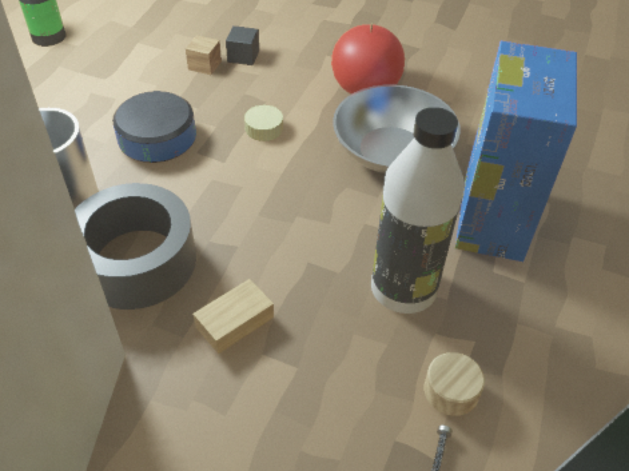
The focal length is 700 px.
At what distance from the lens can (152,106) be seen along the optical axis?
0.741 meters

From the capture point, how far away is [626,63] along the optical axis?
34.19 inches

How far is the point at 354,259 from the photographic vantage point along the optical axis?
2.145 ft

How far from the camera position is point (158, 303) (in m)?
0.616

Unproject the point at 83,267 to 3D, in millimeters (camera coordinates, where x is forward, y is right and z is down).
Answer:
(472, -157, 22)

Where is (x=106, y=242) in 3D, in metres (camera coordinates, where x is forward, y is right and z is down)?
(0.657, -0.197, 0.006)

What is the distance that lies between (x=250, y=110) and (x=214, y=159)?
0.074 metres

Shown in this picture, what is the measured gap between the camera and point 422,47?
88.3 centimetres

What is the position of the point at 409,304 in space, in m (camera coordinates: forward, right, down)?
(0.605, 0.082, 0.060)

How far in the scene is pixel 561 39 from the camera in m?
0.901

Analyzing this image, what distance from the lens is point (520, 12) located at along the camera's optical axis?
3.086 ft

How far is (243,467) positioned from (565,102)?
37.5 centimetres

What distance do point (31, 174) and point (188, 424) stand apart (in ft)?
0.813

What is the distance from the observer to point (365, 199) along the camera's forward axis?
705 millimetres

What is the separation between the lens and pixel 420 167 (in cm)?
50.2
